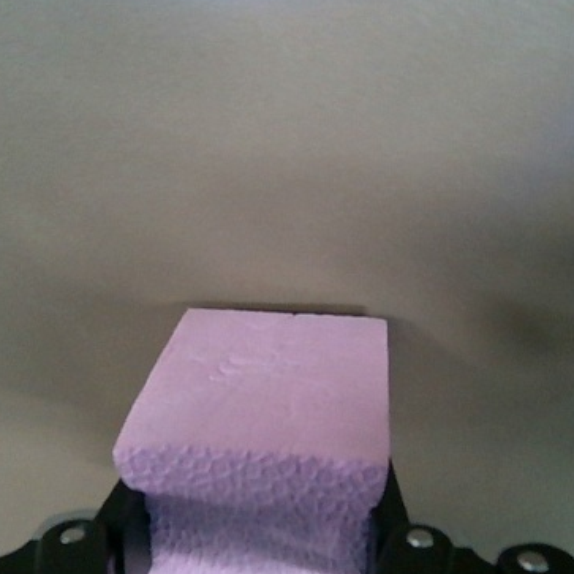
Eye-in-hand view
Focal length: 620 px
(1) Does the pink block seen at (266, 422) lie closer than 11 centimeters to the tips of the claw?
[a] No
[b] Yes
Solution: b
